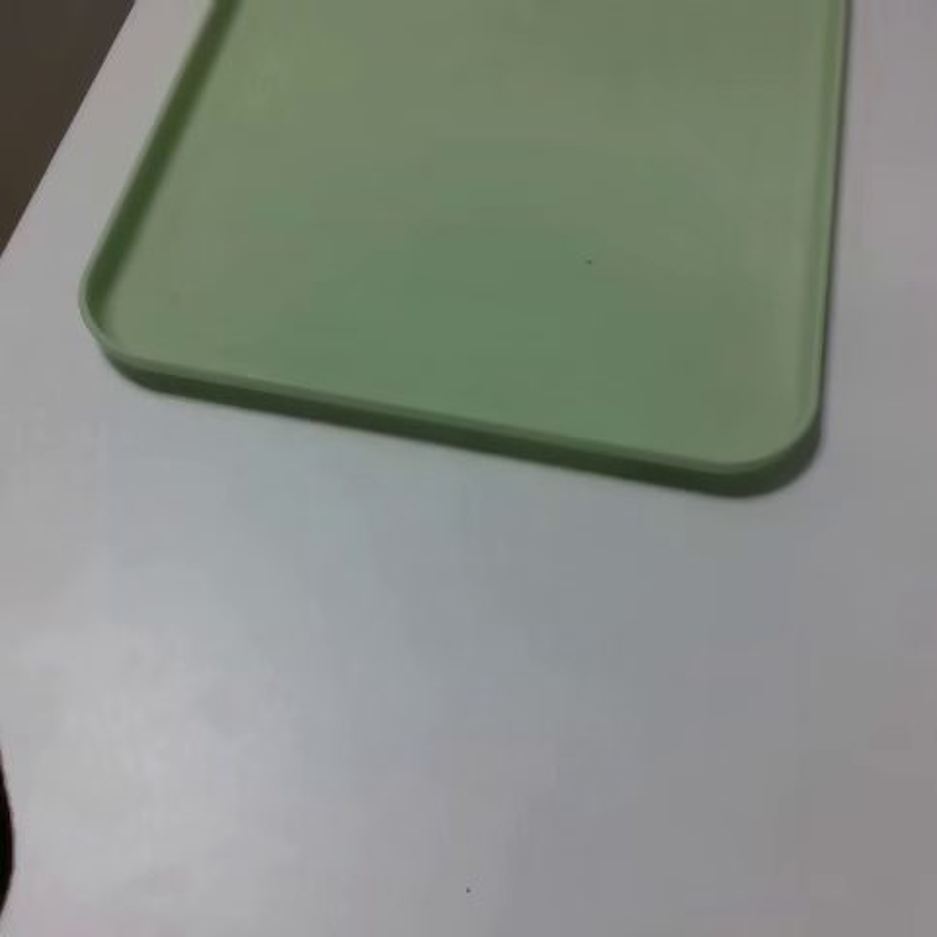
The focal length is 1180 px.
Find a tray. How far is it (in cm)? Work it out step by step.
Position in the image: (502, 225)
Opposite edges: (122, 200), (831, 250)
Span in pixels = sqrt((831 - 122)**2 + (250 - 200)**2) = 711 px
Physical span ~ 26.7 cm
Depth = focal length * physical span / span in pixels = 1180 * 26.7 / 711 = 44.3 cm
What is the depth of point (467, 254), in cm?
44.8
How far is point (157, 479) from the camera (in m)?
0.401
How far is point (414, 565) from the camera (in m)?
0.383
